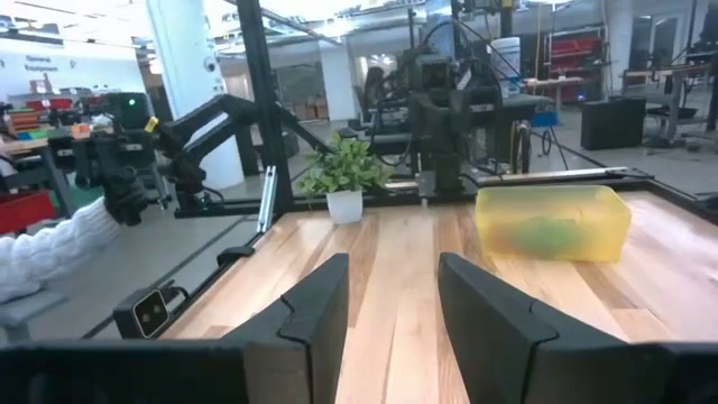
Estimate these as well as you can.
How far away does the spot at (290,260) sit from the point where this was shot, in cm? 58.3 cm
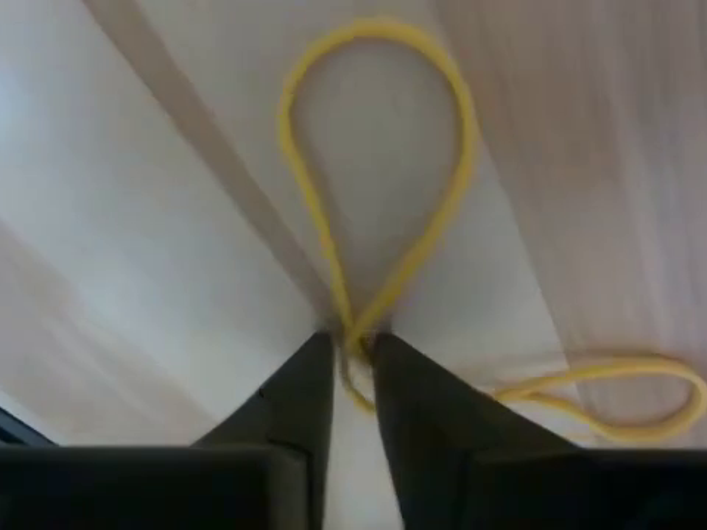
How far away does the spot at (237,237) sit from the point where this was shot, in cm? 8.9 cm
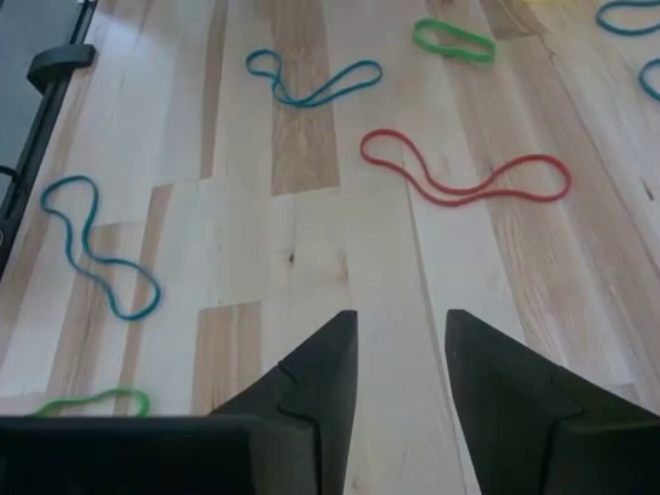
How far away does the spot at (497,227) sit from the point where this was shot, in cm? 25.8 cm
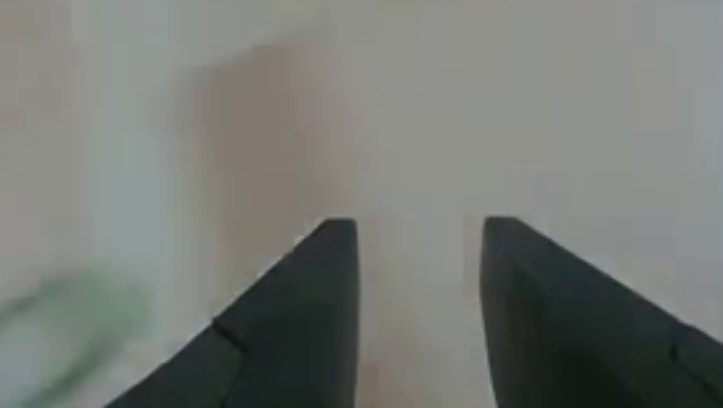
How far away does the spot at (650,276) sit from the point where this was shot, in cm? 18.2 cm
